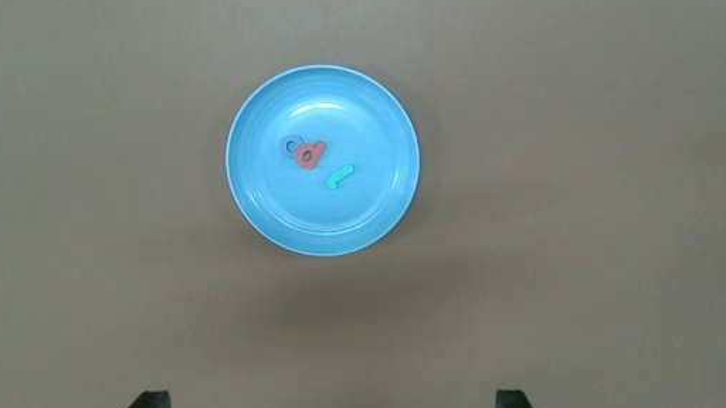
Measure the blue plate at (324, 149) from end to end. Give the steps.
True size ≈ 19.8 cm
Opposite edges: (226, 160), (419, 160)
Size in pixels = 419 - 226 = 193 px
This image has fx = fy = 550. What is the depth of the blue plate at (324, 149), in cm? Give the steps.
Distance = focal length × true size / size in pixels = 550 × 19.8 / 193 = 56.4 cm
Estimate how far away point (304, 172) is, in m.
0.58
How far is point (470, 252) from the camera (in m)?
0.61
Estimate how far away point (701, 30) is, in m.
0.57
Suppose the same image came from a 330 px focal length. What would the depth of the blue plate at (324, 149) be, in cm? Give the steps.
Distance = focal length × true size / size in pixels = 330 × 19.8 / 193 = 33.9 cm
